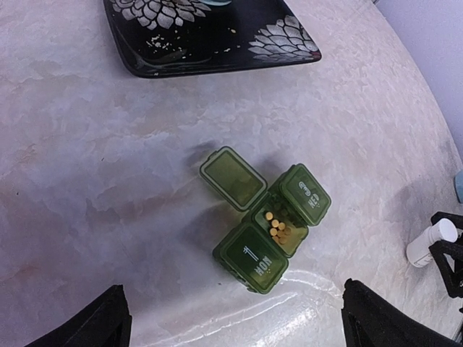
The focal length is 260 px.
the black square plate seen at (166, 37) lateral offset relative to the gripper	left: 2.1 inches
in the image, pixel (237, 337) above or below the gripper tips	below
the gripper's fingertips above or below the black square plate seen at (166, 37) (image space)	below
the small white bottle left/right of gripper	right
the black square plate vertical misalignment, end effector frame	up: 4.2 inches
